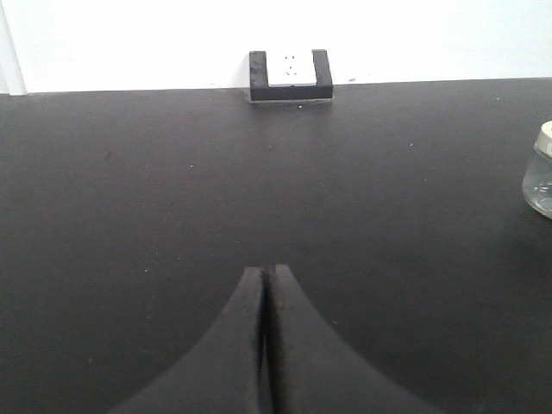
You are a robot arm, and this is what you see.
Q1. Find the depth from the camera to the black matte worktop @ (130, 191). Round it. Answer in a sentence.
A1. The black matte worktop @ (130, 191) appears at a camera distance of 0.47 metres.

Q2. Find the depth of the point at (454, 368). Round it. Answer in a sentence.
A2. The point at (454, 368) appears at a camera distance of 0.27 metres.

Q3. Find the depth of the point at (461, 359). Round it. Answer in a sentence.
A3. The point at (461, 359) appears at a camera distance of 0.27 metres.

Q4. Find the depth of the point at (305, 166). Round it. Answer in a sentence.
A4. The point at (305, 166) appears at a camera distance of 0.52 metres.

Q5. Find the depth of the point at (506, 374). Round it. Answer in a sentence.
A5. The point at (506, 374) appears at a camera distance of 0.26 metres.

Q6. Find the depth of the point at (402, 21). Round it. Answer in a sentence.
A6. The point at (402, 21) appears at a camera distance of 0.78 metres.

